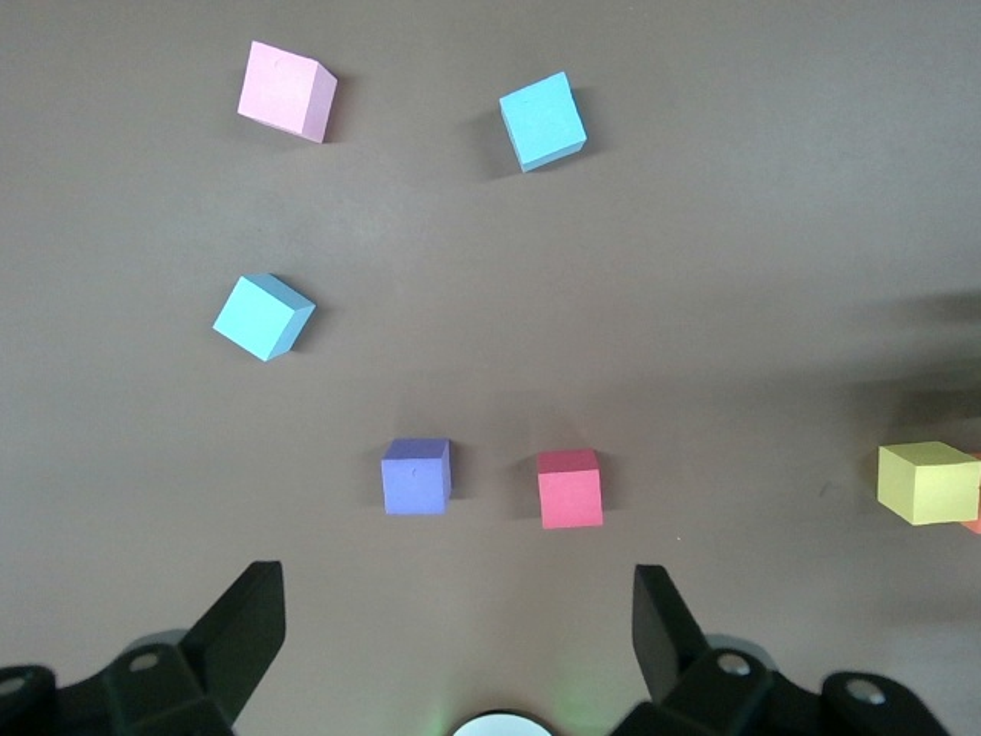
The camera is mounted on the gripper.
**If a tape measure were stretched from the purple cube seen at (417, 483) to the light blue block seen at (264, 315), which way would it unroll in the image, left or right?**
left

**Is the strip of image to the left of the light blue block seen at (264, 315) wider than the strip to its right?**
no

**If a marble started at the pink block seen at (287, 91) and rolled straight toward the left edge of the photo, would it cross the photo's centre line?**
no

